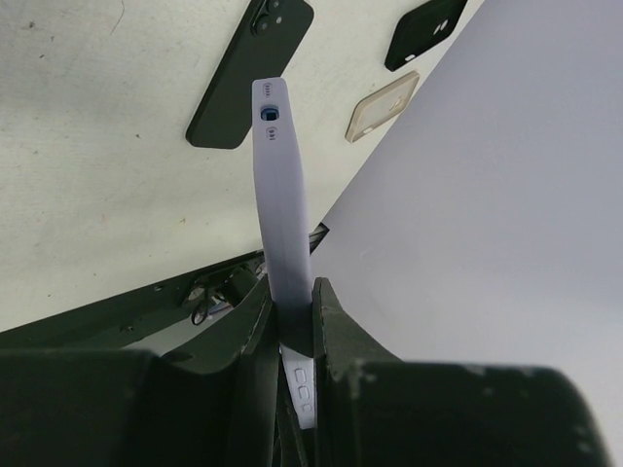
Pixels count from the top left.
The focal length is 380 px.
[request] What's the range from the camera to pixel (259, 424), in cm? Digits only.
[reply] 8.7
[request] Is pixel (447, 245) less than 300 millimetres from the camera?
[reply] Nope.
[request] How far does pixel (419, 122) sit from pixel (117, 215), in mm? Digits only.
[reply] 588
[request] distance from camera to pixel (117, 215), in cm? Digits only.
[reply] 33.8
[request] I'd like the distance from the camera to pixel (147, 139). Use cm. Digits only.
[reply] 30.1
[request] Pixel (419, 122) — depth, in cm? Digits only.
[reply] 73.6
